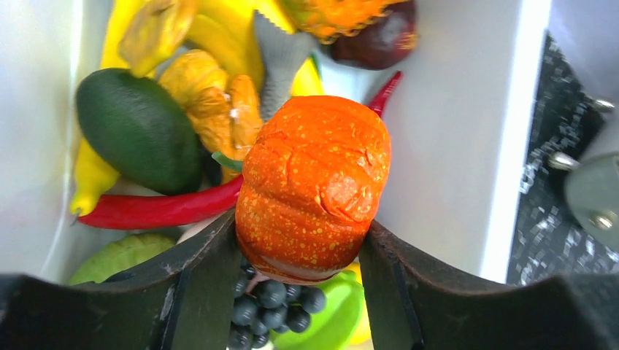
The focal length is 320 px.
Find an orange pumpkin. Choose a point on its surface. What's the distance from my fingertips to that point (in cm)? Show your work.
Where the fingertips would meet: pixel (299, 217), depth ≈ 14.9 cm
Orange pumpkin: pixel (317, 163), depth ≈ 10.6 cm
Ahead = object depth - fingertip depth = 10.6 - 14.9 = -4.3 cm
Right of the fingertips ≈ 0.6 cm
Down from the fingertips ≈ -2.4 cm
Total distance = sqrt(ahead^2 + right^2 + down^2) = sqrt((-4.3)^2 + 0.6^2 + (-2.4)^2) = 5.0 cm
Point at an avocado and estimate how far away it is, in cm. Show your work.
Pixel: (138, 131)
Edge pixels: (109, 163), (175, 102)
Apparent span = sqrt((175 - 109)^2 + (163 - 102)^2) = 90 px
True span ≈ 5.4 cm
Depth = focal length * true span / apparent span = 320 * 5.4 / 90 = 19.2 cm
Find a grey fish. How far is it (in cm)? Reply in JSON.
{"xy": [287, 49], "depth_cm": 23.3}
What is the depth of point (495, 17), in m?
0.229
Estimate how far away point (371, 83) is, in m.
0.334
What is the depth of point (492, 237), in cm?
22.2
